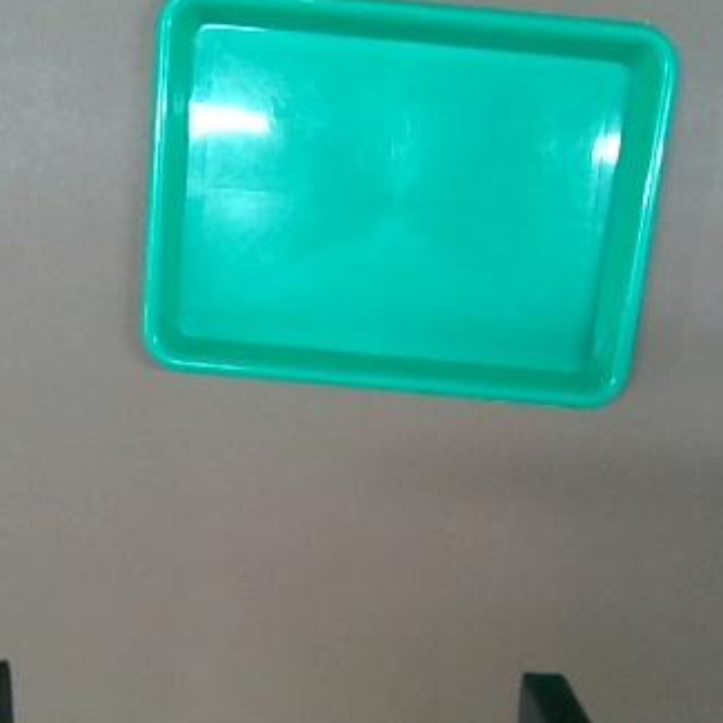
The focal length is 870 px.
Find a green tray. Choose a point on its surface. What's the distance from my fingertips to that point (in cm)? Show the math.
Where the fingertips would meet: pixel (266, 722), depth ≈ 16.4 cm
Green tray: pixel (405, 187), depth ≈ 59.6 cm
Ahead = object depth - fingertip depth = 59.6 - 16.4 = 43.2 cm
Right of the fingertips ≈ 6.9 cm
Down from the fingertips ≈ -20.6 cm
Distance = sqrt(ahead^2 + right^2 + down^2) = sqrt(43.2^2 + 6.9^2 + (-20.6)^2) = 48.4 cm
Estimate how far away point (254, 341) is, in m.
0.621
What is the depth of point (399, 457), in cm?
63.8
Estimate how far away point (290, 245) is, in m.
0.605
